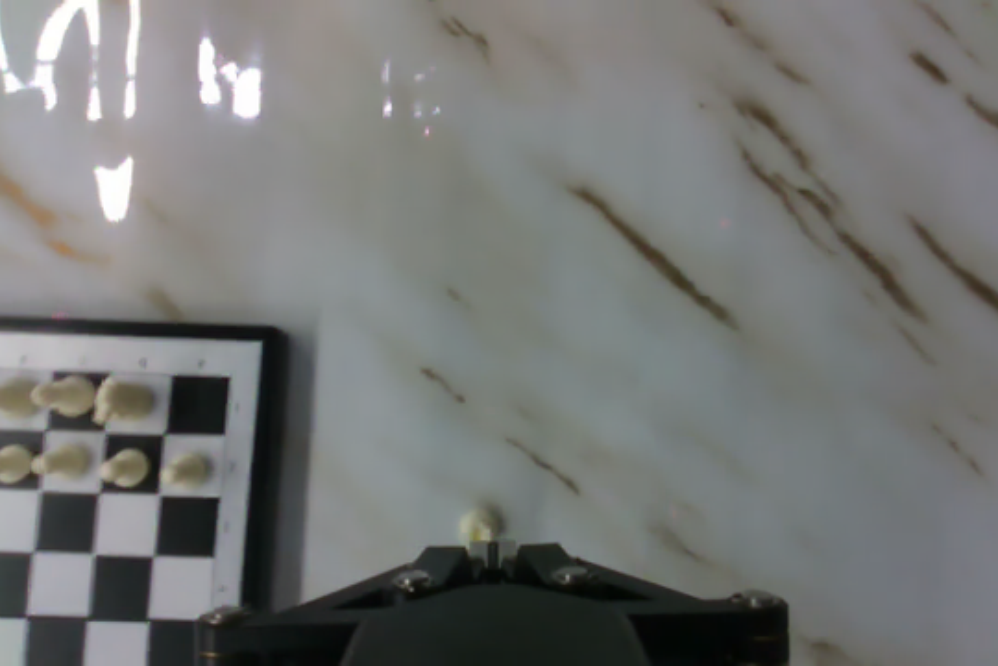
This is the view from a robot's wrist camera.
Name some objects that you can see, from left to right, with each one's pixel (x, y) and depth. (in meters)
- white chess piece: [67, 461]; 0.313 m
- white chess piece: [73, 396]; 0.312 m
- white chess piece: [115, 400]; 0.299 m
- white chess piece: [128, 468]; 0.312 m
- white chess piece: [187, 472]; 0.312 m
- white chess piece: [483, 522]; 0.332 m

